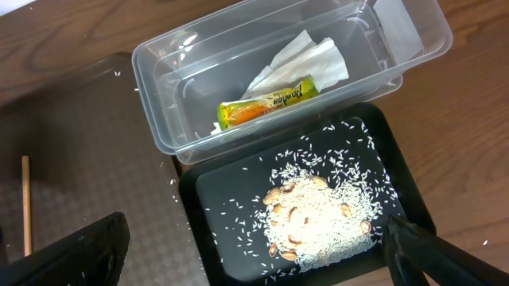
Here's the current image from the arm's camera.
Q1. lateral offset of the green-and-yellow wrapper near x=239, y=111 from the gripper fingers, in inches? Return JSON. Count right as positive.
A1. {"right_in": -0.7}

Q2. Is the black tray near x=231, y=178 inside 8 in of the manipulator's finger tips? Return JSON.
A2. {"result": false}

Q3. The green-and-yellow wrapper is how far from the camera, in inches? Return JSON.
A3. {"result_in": 13.0}

